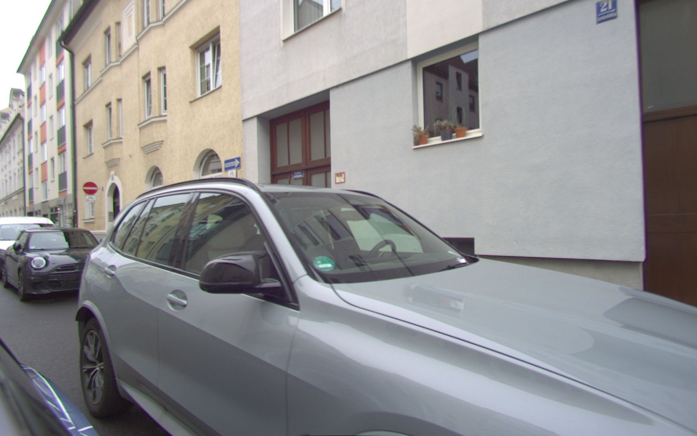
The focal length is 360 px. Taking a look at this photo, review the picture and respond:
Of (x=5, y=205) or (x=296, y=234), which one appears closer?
(x=296, y=234)

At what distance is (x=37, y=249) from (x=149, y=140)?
602 centimetres

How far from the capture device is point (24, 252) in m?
7.63

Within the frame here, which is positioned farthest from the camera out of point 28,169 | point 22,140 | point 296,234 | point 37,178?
point 22,140

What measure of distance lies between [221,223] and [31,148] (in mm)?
37492

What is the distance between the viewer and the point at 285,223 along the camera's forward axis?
8.99 feet

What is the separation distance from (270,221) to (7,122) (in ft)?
177

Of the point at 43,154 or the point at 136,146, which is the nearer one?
the point at 136,146

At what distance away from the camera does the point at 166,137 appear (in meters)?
12.3

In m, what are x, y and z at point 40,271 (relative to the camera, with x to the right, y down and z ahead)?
(-5.91, 1.03, 7.06)

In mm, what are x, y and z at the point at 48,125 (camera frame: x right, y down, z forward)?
(-20143, -6047, 24791)

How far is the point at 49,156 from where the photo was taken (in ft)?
81.3

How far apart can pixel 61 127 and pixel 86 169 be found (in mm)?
6514

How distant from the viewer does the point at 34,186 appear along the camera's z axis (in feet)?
93.4

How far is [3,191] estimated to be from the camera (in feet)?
137

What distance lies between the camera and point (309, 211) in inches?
74.4

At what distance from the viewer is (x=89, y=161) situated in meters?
18.3

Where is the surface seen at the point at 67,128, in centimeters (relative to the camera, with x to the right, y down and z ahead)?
(-1618, -507, 2128)

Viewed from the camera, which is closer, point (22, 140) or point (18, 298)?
point (18, 298)

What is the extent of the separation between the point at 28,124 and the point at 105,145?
72.9ft

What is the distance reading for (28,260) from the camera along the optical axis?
711 centimetres

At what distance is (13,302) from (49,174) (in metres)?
22.7

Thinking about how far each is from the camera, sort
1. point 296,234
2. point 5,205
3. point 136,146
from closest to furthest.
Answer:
point 296,234 < point 136,146 < point 5,205
